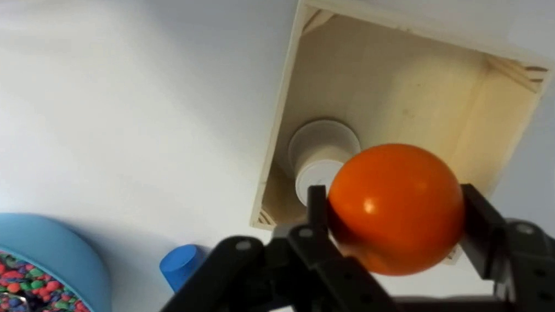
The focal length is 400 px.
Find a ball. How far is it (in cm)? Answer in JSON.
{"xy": [396, 209], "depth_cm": 13.3}
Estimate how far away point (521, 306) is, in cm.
8.4
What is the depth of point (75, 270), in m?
0.269
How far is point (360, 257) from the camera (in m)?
0.140
